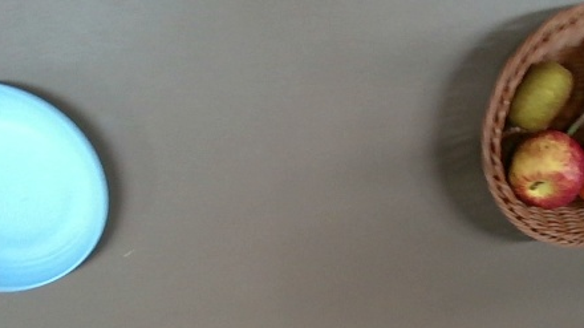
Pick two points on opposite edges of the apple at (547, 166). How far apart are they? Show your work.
Real size ≈ 7.6 cm
Opposite edges: (547, 130), (547, 207)
Apparent size = 207 - 130 = 77 px
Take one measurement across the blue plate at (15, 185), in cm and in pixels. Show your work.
Real size ≈ 19.4 cm
Opposite edges: (15, 89), (15, 290)
Apparent size = 290 - 89 = 201 px
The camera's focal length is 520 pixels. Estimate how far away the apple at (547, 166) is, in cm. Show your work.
Depth = focal length · real size / apparent size = 520 · 7.6 / 77 = 51.3 cm
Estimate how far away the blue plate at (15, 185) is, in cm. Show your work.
Depth = focal length · real size / apparent size = 520 · 19.4 / 201 = 50.2 cm
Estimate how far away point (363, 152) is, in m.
0.536
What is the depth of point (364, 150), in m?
0.536
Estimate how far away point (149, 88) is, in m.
0.484
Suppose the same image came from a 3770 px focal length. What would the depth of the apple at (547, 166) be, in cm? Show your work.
Depth = focal length · real size / apparent size = 3770 · 7.6 / 77 = 372.1 cm
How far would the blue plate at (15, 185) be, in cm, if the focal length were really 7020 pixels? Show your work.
Depth = focal length · real size / apparent size = 7020 · 19.4 / 201 = 677.6 cm
